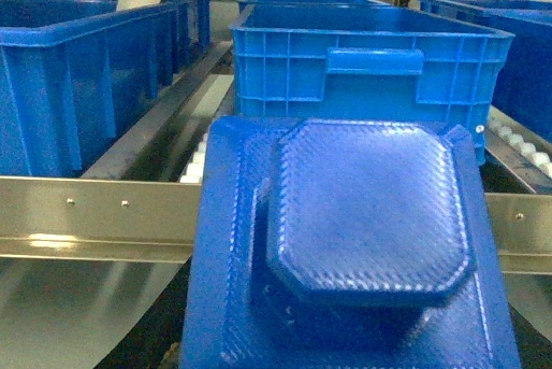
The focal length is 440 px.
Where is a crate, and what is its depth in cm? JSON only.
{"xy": [363, 79], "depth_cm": 48.8}
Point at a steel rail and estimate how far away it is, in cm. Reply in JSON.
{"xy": [63, 213], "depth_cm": 46.6}
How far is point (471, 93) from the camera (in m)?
0.499
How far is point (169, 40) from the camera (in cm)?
82.1
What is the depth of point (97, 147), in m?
0.543
